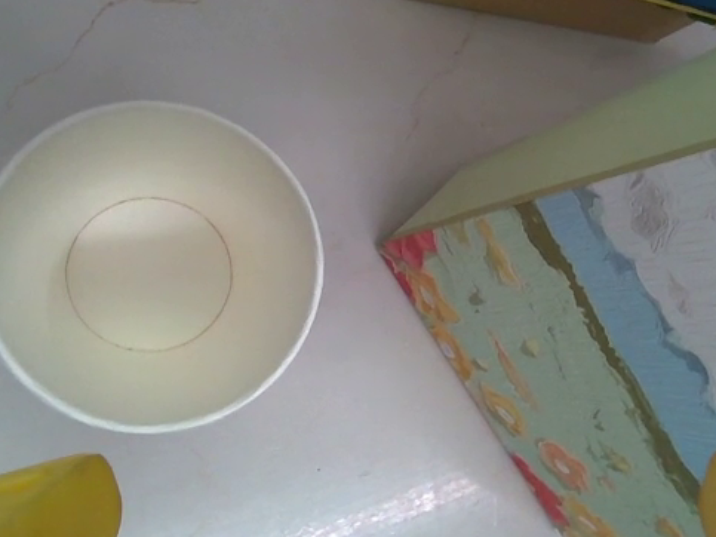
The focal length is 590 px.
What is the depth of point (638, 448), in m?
0.217
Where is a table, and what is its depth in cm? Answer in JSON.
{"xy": [146, 0], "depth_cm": 26.6}
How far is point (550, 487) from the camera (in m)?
0.315
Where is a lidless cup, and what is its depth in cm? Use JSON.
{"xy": [148, 285], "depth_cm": 23.3}
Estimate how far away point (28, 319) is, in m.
0.165
